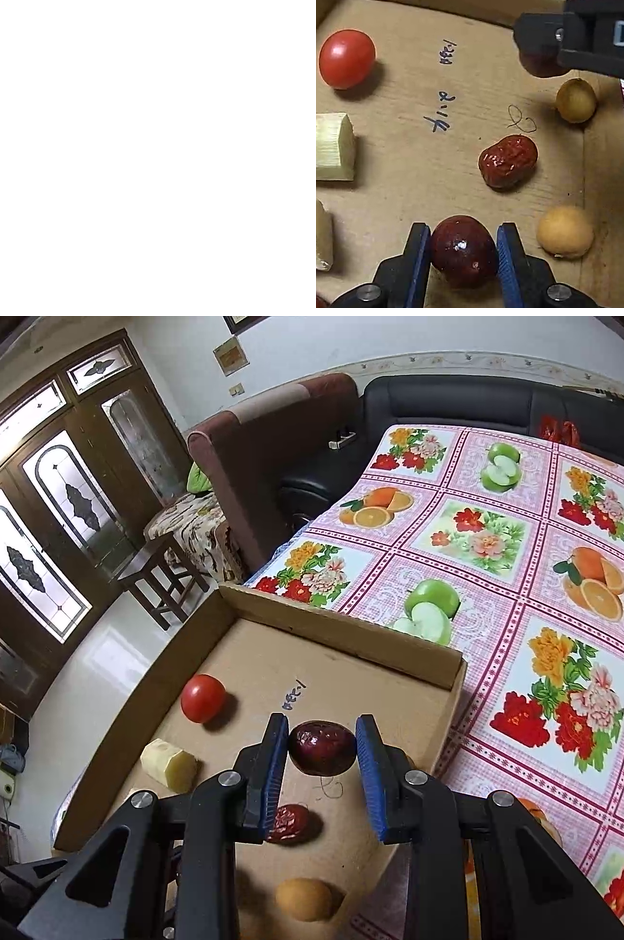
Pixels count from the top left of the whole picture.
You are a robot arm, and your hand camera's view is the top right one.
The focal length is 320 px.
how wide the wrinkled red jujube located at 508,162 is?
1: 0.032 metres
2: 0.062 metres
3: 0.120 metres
1
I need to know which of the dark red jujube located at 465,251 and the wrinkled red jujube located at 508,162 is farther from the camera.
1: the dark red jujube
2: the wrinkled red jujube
2
